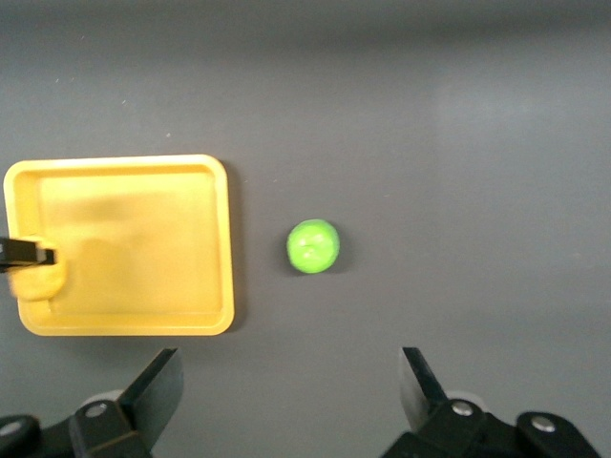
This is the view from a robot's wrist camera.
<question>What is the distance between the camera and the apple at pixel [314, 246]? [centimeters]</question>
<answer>Approx. 48.0cm.</answer>
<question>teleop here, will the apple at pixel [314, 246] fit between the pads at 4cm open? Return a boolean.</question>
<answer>False</answer>
